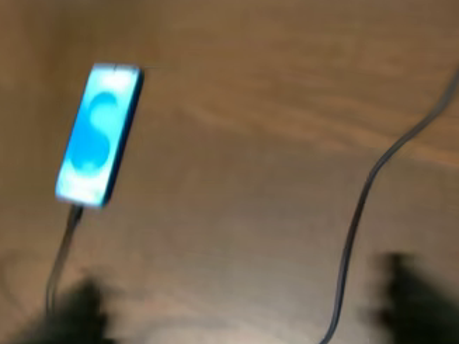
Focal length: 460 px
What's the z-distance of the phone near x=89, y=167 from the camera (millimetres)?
The phone near x=89, y=167 sits about 512 mm away.

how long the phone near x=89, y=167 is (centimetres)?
Probably 16.7 cm.

